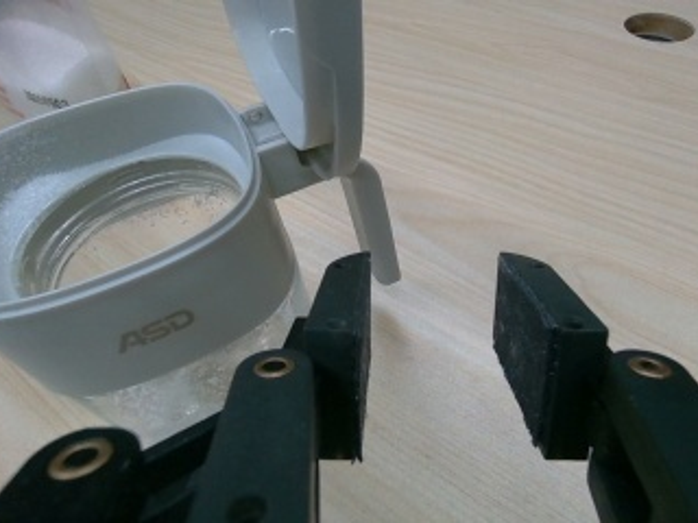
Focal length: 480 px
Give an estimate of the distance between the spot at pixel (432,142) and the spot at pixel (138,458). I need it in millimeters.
about 249 mm
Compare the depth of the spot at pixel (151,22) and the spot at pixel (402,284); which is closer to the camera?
the spot at pixel (402,284)
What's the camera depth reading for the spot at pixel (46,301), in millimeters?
about 99 mm
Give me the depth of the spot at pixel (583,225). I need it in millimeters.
about 224 mm
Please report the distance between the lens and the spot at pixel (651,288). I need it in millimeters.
about 196 mm
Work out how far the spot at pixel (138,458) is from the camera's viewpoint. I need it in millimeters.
about 62 mm
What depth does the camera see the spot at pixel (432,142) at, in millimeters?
about 279 mm
